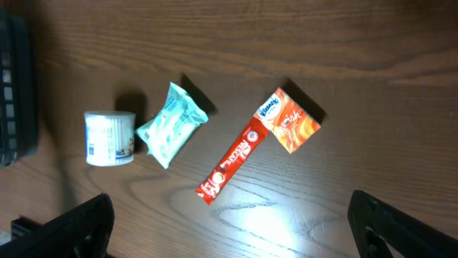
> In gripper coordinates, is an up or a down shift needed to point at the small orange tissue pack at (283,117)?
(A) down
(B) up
(A) down
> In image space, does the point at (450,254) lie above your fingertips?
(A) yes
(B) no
(B) no
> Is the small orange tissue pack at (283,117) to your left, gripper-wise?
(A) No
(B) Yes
(A) No
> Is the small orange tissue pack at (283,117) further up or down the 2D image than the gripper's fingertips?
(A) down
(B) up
(B) up
